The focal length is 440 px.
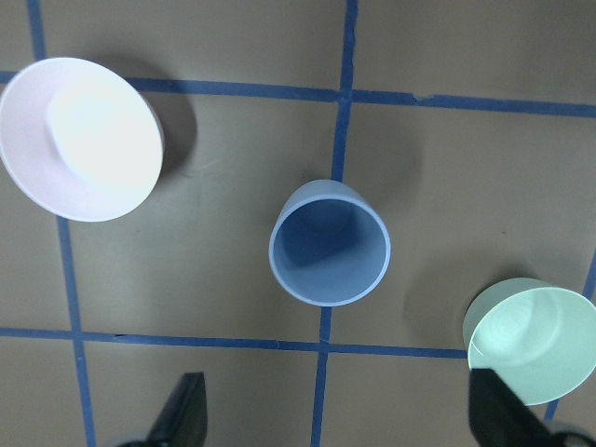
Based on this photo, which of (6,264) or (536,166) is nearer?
(536,166)

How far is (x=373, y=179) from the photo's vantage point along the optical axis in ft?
1.23

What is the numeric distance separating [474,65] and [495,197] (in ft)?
0.37

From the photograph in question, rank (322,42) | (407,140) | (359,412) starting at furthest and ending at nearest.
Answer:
1. (359,412)
2. (407,140)
3. (322,42)

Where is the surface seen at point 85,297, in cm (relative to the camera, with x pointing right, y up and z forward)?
(-20.7, -7.0, 40.9)

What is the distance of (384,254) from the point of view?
0.28m

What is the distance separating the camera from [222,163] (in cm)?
36.7

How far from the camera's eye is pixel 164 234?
0.39 m

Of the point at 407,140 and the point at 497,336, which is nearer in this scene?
the point at 407,140

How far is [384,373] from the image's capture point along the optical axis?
1.453ft

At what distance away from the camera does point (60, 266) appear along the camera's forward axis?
398 mm

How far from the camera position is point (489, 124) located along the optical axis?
1.174 feet

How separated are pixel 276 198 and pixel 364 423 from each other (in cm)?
26.6

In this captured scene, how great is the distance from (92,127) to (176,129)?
6.7 cm

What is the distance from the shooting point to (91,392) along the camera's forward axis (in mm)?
446

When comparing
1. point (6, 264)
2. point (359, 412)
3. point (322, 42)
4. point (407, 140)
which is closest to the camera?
point (322, 42)

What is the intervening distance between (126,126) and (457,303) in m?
0.33

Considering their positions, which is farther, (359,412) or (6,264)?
(359,412)

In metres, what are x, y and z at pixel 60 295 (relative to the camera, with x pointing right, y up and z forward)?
(-0.230, -0.068, 0.408)

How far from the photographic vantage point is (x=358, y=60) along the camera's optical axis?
0.34 m

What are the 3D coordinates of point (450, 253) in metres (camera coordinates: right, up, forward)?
(0.132, -0.028, 0.397)

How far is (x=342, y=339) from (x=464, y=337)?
114mm

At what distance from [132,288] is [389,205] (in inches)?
9.76
